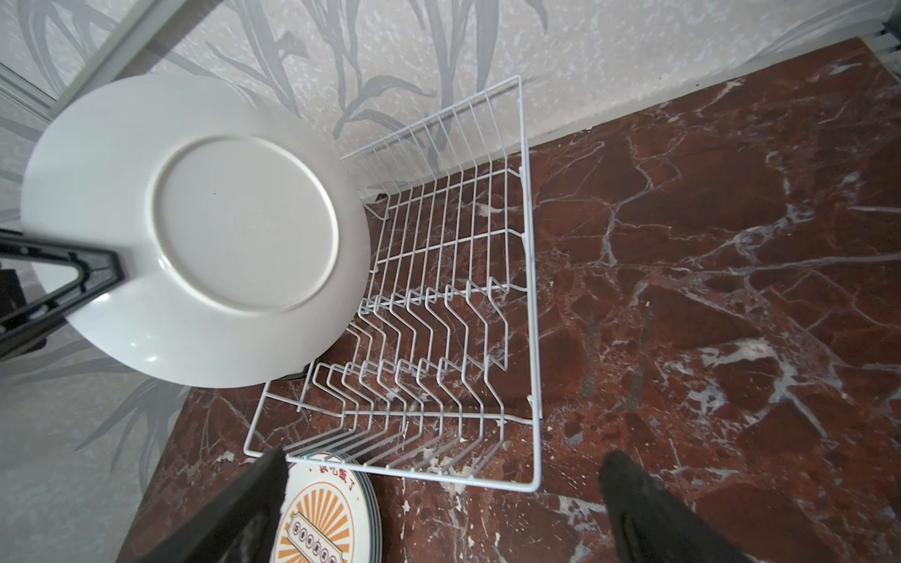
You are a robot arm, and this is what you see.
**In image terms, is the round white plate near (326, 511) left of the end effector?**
yep

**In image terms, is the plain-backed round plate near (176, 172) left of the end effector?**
yep

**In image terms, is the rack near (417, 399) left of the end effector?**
yep

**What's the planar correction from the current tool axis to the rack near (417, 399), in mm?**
Move 23mm left and 223mm down.

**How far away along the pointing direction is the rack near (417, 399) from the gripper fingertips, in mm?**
242mm forward.

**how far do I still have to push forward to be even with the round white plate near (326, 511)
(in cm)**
About 16.8cm, forward only.

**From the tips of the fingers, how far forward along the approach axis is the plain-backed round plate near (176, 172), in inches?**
5.1in in the pointing direction.

